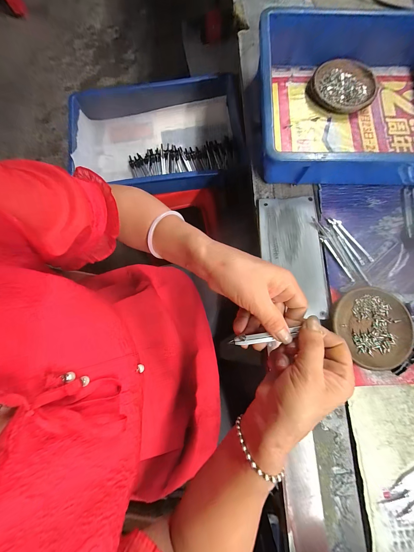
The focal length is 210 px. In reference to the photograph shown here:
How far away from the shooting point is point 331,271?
0.33m

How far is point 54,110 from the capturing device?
3.580ft

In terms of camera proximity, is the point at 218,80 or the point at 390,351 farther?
the point at 218,80

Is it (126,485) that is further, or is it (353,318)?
(353,318)

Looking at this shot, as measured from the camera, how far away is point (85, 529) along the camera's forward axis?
0.528 ft

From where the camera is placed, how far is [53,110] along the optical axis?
1.09 metres

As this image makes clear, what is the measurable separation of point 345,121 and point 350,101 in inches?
1.40

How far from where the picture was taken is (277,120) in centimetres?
38.2

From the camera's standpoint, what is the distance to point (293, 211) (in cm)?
34.7

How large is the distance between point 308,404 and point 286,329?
2.61 inches

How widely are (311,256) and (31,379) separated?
0.38 m

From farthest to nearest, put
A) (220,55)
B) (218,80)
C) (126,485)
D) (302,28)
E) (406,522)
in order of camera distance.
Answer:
(220,55), (218,80), (302,28), (406,522), (126,485)

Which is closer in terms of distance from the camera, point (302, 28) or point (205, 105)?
point (302, 28)

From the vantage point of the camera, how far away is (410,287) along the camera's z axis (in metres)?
0.32

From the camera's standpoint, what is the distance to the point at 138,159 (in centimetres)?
54.7

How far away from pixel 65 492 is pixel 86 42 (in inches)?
78.83

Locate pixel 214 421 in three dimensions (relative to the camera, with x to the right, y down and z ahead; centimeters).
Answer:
(1.5, 26.5, 38.0)

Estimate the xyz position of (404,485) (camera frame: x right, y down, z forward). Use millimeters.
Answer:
(257, 272, 271)

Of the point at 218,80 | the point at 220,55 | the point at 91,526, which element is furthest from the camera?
the point at 220,55

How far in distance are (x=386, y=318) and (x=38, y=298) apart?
43.7 centimetres

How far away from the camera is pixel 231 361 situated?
1.659ft

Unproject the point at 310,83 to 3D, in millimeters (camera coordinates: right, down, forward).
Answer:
(192, -357, 386)

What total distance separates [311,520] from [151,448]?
22.4cm
